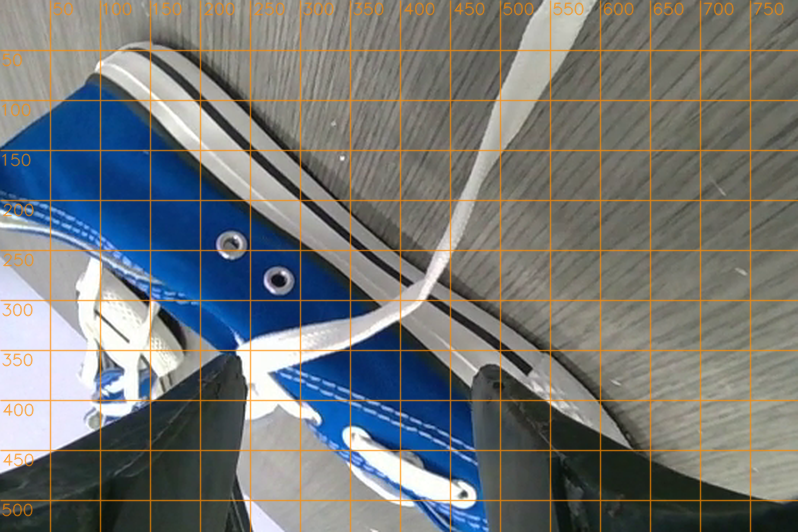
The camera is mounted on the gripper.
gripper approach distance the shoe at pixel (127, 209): 5.5 cm.
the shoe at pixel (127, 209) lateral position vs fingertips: Left by 6.7 cm.
